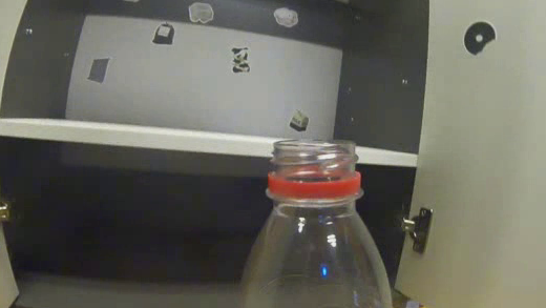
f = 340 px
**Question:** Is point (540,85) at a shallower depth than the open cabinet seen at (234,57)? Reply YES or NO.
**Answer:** YES

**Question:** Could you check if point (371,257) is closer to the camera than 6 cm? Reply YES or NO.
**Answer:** NO

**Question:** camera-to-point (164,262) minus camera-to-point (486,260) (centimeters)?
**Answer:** 23.3

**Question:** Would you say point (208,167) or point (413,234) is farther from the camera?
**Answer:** point (208,167)

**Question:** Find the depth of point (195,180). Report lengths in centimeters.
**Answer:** 58.9

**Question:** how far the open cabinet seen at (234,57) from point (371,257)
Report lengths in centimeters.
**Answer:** 53.3

